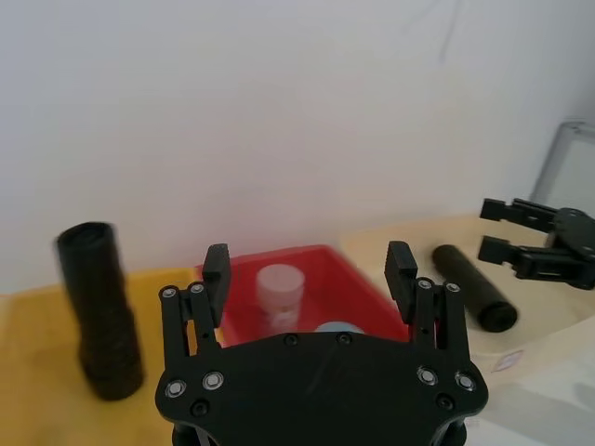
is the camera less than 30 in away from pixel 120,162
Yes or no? yes
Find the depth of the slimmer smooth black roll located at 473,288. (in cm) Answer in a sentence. Looking through the camera, the slimmer smooth black roll located at 473,288 is about 52.0 cm away.
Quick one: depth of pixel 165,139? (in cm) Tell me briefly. From the lens, pixel 165,139 is about 40.3 cm away.
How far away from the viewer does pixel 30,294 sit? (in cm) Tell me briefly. Looking through the camera, pixel 30,294 is about 37.0 cm away.
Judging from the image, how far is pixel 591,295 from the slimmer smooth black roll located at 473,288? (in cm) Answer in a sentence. A string stretched from pixel 591,295 to the slimmer smooth black roll located at 473,288 would measure 24.4 cm.
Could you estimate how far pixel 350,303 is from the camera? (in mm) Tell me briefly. The distance between the lens and pixel 350,303 is 458 mm.
